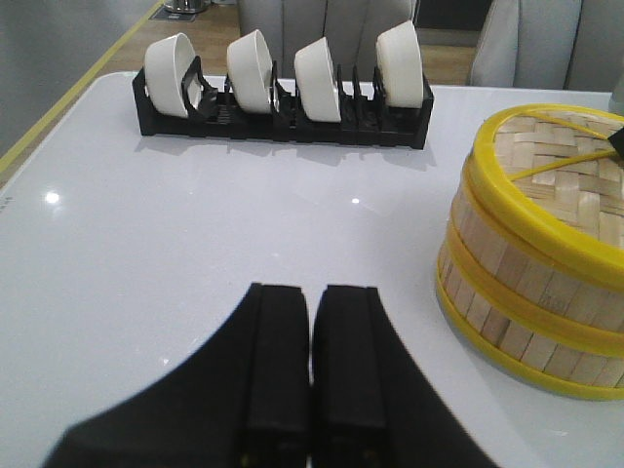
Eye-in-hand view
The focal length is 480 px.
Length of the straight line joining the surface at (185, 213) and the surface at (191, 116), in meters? about 0.181 m
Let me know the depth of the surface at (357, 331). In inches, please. about 3.8 in
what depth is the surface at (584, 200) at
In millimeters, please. about 344 mm
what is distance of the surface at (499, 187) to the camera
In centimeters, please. about 36.2 cm
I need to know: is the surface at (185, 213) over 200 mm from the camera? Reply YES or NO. YES
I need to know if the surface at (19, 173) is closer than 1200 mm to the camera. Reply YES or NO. YES
